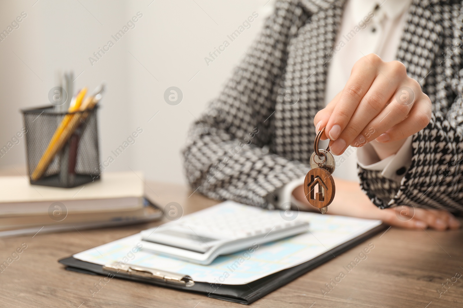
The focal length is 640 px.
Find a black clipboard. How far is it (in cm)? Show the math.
Position in the image: (229, 291)
Edges: (65, 268), (385, 228)
Apparent size = √((385 − 65)² + (268 − 228)²) = 322 px
Real size ≈ 32.8 cm
Depth = focal length × real size / apparent size = 640 × 32.8 / 322 = 65.2 cm
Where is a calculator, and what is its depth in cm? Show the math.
Position in the image: (220, 231)
Edges: (142, 244), (308, 221)
Apparent size = √((308 − 142)² + (244 − 221)²) = 168 px
Real size ≈ 19.6 cm
Depth = focal length × real size / apparent size = 640 × 19.6 / 168 = 74.7 cm
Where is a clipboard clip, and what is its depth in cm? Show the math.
Position in the image: (149, 273)
Edges: (103, 266), (193, 281)
Apparent size = √((193 − 103)² + (281 − 266)²) = 91 px
Real size ≈ 9.4 cm
Depth = focal length × real size / apparent size = 640 × 9.4 / 91 = 66.1 cm
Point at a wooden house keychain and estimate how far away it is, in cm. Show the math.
Position in the image: (320, 177)
Edges: (320, 211), (323, 127)
Apparent size = √((323 − 320)² + (211 − 127)²) = 84 px
Real size ≈ 8.2 cm
Depth = focal length × real size / apparent size = 640 × 8.2 / 84 = 62.5 cm
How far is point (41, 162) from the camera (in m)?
0.934
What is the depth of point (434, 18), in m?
1.034
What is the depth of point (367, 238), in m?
0.799
